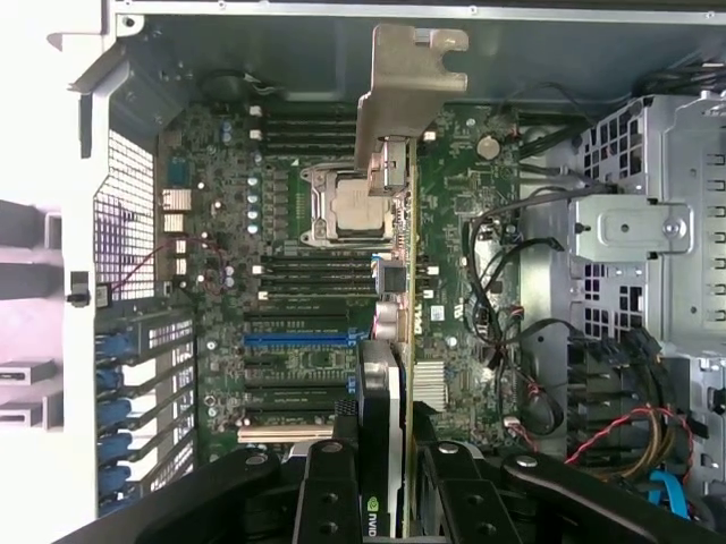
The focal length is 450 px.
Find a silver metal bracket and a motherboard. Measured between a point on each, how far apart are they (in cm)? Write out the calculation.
Silver metal bracket: pixel (618, 227), depth ≈ 31.8 cm
Motherboard: pixel (284, 254), depth ≈ 39.0 cm
Gap across the image ≈ 25.3 cm
Depth gap = 39.0 − 31.8 = 7.2 cm
Straight-line distance = √(gap across the image² + depth gap²) = √(25.3² + 7.2²) = 26.3 cm
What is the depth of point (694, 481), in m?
0.320
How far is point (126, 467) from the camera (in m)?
0.276
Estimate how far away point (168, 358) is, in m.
0.326
